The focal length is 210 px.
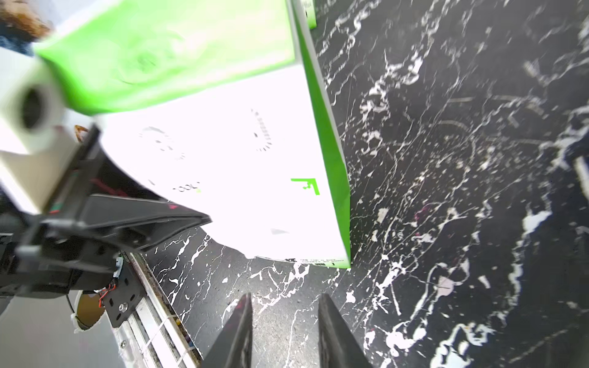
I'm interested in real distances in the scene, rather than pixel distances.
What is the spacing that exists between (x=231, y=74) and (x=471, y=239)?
28.1cm

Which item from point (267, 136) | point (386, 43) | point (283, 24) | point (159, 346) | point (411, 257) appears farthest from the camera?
point (386, 43)

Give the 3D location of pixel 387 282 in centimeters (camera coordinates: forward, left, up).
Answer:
(23.4, -11.6, -10.2)

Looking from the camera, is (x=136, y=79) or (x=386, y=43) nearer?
(x=136, y=79)

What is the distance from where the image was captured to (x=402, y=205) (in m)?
0.259

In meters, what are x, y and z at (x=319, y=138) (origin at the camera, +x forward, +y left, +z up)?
(0.085, -0.014, 0.018)

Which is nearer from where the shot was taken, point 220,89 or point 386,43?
point 220,89

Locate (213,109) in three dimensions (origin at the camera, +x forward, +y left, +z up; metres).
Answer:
(0.082, 0.029, 0.029)

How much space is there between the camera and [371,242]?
10.04 inches

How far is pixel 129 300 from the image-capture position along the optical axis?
1.150 feet

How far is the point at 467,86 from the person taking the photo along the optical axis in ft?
0.937

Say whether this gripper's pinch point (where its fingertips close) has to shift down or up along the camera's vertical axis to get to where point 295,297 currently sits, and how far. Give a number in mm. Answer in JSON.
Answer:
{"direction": "down", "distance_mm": 82}

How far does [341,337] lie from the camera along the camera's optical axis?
66 millimetres

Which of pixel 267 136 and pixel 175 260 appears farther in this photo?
pixel 175 260

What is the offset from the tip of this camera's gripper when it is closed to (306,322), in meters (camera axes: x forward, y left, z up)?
(0.154, -0.024, -0.103)

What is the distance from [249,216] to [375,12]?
478mm

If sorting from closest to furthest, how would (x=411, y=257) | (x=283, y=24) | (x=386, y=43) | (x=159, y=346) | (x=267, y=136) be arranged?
1. (x=283, y=24)
2. (x=267, y=136)
3. (x=411, y=257)
4. (x=159, y=346)
5. (x=386, y=43)

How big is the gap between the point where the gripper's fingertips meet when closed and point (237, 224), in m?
0.069

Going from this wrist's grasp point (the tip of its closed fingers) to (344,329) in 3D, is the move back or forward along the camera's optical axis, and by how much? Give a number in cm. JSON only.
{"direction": "back", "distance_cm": 2.5}

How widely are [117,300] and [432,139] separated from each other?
55.6 centimetres

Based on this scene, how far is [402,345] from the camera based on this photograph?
0.211 m

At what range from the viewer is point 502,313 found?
7.65 inches

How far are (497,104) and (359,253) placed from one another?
0.251m

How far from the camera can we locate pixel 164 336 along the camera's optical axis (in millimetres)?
317

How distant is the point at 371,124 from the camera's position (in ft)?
1.039

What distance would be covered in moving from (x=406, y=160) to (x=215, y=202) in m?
0.258
